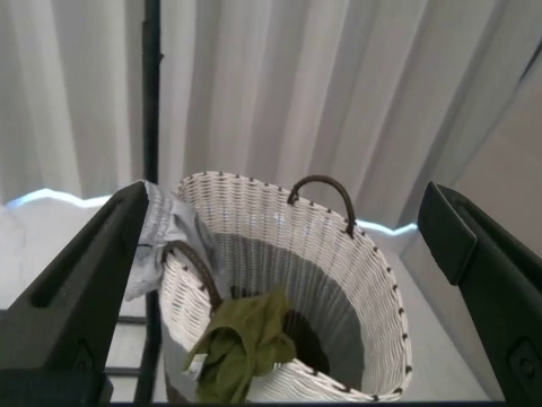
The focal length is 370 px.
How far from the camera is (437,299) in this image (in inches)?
46.21

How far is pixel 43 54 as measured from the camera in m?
1.01

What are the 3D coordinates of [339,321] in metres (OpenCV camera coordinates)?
(0.133, 0.233, 0.729)

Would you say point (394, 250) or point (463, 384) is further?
point (394, 250)

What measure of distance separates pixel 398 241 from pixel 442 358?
1.725ft

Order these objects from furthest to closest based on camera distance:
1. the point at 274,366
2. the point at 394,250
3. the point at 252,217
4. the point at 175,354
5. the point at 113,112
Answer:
1. the point at 394,250
2. the point at 113,112
3. the point at 252,217
4. the point at 175,354
5. the point at 274,366

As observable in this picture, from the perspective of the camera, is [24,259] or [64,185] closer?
[24,259]

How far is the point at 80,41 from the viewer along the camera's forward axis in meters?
1.00

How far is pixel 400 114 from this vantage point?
1209 millimetres

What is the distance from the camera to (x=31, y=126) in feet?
3.71

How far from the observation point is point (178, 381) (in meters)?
0.63

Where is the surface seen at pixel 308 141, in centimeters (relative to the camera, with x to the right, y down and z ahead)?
(12.1, -20.5, 121.9)

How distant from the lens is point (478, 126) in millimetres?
1282

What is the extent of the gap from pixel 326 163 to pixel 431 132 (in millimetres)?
372

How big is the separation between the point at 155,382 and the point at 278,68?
0.90 metres

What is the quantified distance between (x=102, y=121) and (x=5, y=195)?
42.3cm

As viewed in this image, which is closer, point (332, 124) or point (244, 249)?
point (244, 249)

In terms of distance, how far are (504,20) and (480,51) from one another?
0.10 meters

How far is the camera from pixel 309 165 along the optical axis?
1.26 metres

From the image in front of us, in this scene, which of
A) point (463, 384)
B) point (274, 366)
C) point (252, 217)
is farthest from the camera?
point (463, 384)

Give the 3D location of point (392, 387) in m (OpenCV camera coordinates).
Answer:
(0.150, 0.229, 0.459)

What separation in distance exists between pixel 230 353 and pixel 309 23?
3.079ft

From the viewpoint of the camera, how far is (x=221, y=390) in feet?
1.31
